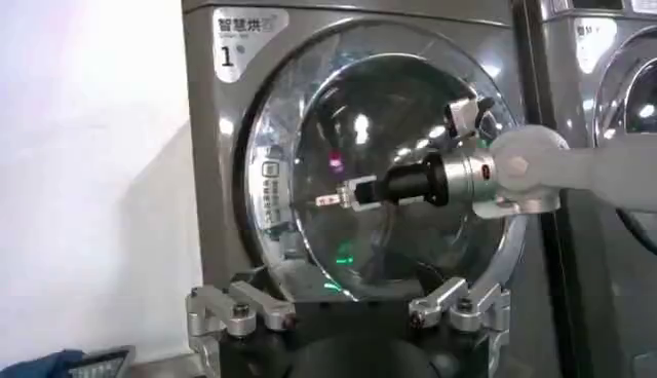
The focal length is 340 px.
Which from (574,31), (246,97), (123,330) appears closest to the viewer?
(246,97)

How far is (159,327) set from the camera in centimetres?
106.7

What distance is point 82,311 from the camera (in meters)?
1.001

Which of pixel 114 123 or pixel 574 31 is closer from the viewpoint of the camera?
pixel 574 31

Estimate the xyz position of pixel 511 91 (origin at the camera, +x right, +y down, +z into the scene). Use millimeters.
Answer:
(375, -208, 693)

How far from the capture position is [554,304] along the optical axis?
25.57 inches

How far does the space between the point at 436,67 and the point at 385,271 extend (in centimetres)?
38.2

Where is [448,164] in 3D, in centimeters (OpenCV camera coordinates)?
(13.6, -3.3, 38.8)

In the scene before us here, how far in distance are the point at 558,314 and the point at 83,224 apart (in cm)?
125.8

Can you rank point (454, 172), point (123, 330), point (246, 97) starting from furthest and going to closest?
point (123, 330)
point (246, 97)
point (454, 172)

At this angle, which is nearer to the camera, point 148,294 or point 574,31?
point 574,31

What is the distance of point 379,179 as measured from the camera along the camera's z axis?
0.401 m

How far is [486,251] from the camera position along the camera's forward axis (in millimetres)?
602

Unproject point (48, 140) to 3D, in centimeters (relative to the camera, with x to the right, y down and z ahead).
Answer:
(-84.8, -16.0, 101.5)

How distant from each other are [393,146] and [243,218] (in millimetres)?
289

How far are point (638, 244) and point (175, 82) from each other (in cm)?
134.6

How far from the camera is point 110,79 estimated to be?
1084 millimetres

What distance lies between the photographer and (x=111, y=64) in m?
1.088

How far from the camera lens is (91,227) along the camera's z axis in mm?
1031

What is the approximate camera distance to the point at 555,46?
0.728m

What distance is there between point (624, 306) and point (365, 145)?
0.621 metres

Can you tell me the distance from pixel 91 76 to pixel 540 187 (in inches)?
49.74

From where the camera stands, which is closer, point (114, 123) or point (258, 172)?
point (258, 172)
